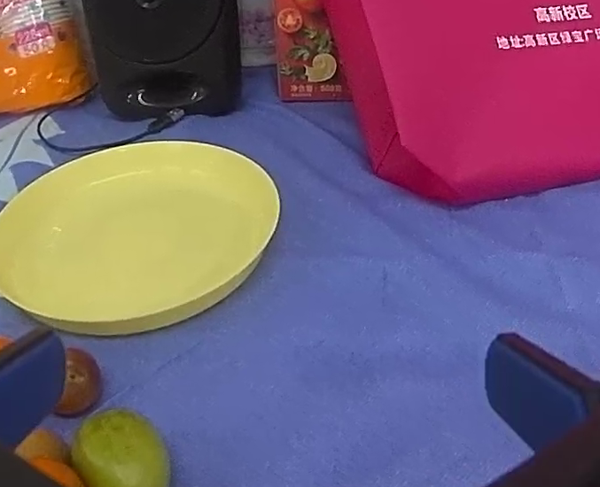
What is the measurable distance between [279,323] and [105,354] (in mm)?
92

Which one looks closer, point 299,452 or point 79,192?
point 299,452

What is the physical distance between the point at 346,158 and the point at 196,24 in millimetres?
165

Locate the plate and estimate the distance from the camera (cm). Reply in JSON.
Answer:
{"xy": [137, 242], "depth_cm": 40.7}

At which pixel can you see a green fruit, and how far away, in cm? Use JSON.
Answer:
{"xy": [121, 463], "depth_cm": 23.6}

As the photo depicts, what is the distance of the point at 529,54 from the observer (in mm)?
423

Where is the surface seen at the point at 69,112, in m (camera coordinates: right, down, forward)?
(-0.212, -0.119, 0.576)

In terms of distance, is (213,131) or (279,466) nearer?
(279,466)

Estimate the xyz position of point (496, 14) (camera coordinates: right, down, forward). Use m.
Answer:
(0.137, -0.154, 0.421)

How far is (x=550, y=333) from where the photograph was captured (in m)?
0.32

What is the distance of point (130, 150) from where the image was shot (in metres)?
0.47

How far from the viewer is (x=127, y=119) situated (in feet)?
1.83

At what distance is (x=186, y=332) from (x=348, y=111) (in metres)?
0.27

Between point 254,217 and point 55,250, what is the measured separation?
0.427ft

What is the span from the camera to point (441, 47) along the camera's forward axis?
16.06 inches

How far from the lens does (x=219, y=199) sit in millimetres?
443

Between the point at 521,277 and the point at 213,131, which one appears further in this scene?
the point at 213,131

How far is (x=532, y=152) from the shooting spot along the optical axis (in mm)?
415

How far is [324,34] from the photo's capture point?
0.52 meters
